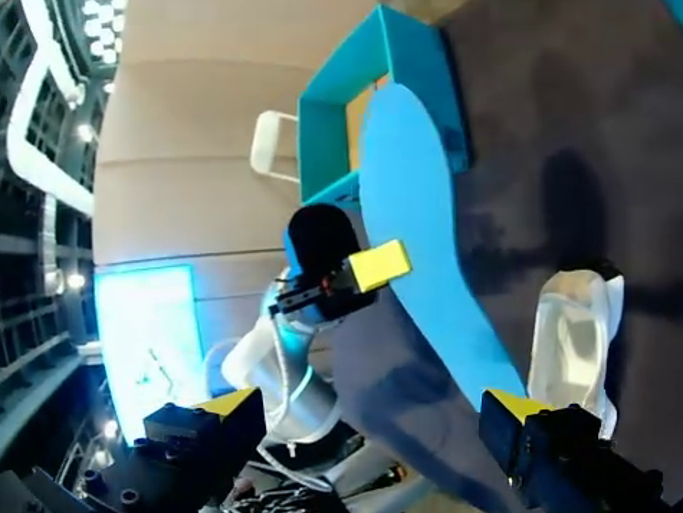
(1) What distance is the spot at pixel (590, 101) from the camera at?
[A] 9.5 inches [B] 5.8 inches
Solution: A
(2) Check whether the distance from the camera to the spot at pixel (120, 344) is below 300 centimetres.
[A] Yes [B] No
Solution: A
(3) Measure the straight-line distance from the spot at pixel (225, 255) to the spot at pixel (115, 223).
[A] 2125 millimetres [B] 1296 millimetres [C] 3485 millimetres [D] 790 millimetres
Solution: D
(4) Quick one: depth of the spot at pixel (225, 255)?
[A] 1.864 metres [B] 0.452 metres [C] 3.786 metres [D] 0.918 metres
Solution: A
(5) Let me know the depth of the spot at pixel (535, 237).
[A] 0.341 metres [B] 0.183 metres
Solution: A
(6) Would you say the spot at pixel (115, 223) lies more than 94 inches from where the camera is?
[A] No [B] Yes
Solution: A
